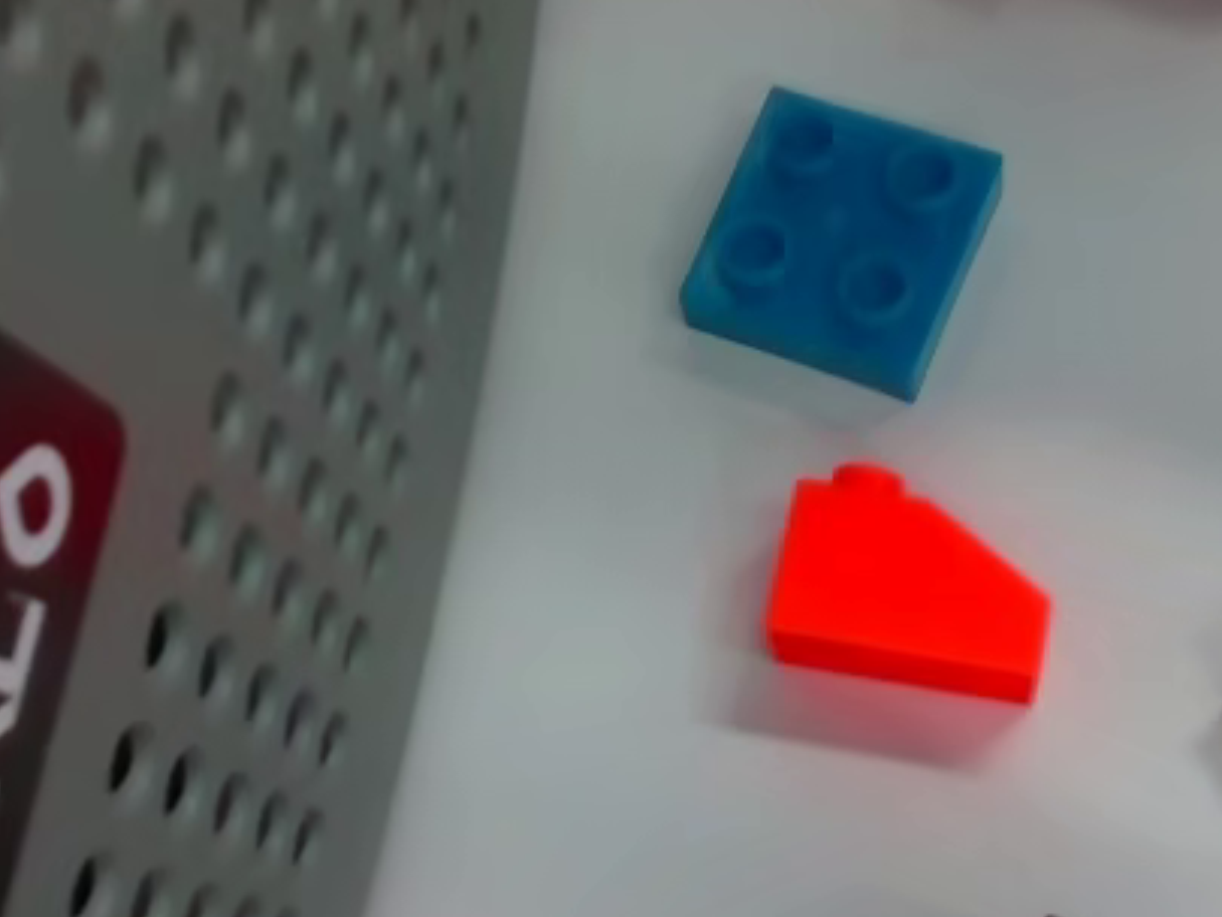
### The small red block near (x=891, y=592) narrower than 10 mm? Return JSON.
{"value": false}

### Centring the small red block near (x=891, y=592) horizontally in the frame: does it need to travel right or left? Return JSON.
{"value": "left"}

